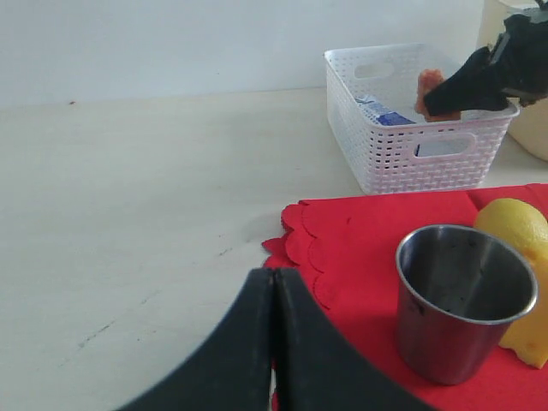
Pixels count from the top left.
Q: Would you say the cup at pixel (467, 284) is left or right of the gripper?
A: Easy: right.
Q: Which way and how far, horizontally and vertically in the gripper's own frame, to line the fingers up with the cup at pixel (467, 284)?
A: Go 13.1 centimeters right and 9.3 centimeters down.
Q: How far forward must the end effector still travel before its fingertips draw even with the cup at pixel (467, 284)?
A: Around 14.7 centimeters forward.
